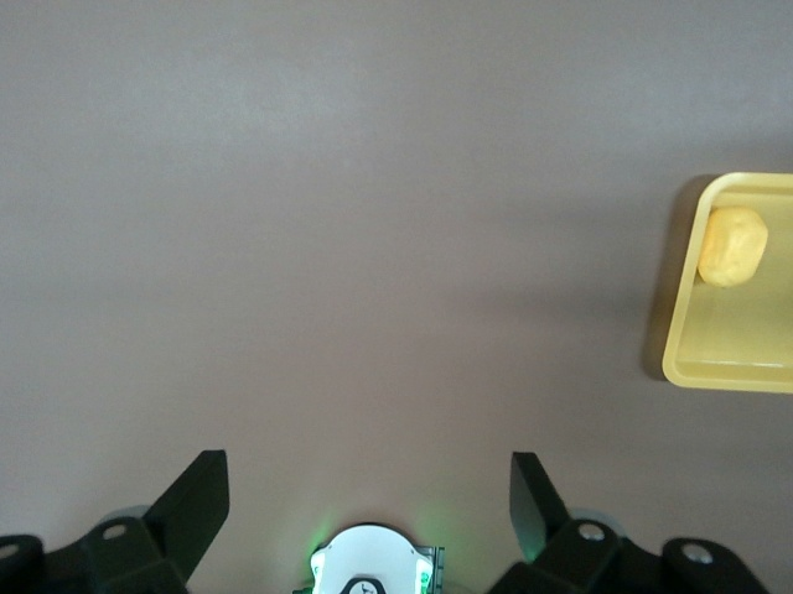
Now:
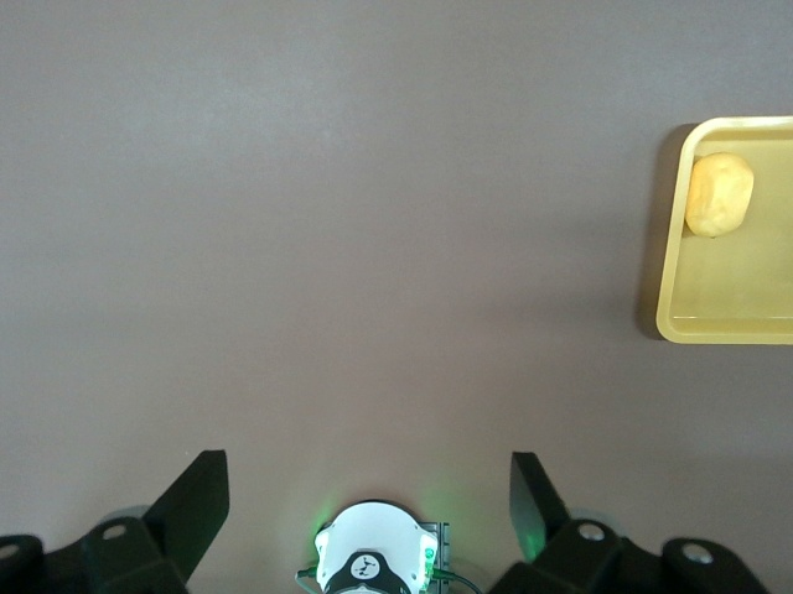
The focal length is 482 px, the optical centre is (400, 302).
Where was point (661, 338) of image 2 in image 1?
[664, 379]
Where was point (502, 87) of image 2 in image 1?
[526, 127]
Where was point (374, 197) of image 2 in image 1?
[391, 228]
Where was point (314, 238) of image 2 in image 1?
[327, 264]
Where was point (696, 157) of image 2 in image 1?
[714, 208]
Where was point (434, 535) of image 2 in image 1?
[429, 559]
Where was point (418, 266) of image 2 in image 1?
[430, 298]
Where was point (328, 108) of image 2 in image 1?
[350, 137]
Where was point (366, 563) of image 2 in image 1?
[364, 590]
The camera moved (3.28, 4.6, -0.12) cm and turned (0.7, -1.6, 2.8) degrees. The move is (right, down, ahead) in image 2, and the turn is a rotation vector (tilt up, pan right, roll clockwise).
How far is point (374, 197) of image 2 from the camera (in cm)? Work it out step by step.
In image 1: (391, 228)
Lens distortion: small
With the camera's turn undone = (391, 228) rotated by (-0.7, 1.6, -2.8) degrees = (401, 234)
Parallax in y = 234 − 197 = 37 px
Pixels from centre = 234 − 302 = -68 px
Depth = (focal length × move down − pixels from centre × move ahead) / parallax = (482 × 4.6 − (-68) × (-0.12)) / 37 = (2217.2 − 8.16) / 37 = 2209.04 / 37 = 59.7 cm
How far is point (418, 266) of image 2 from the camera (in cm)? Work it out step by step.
In image 1: (430, 298)
Lens distortion: small
With the camera's turn undone = (430, 298) rotated by (-0.7, 1.6, -2.8) degrees = (443, 302)
Parallax in y = 302 − 266 = 36 px
Pixels from centre = 302 − 302 = 0 px
Depth = (focal length × move down − pixels from centre × move ahead) / parallax = (482 × 4.6 − 0 × (-0.12)) / 36 = (2217.2 − 0) / 36 = 2217.2 / 36 = 61.6 cm
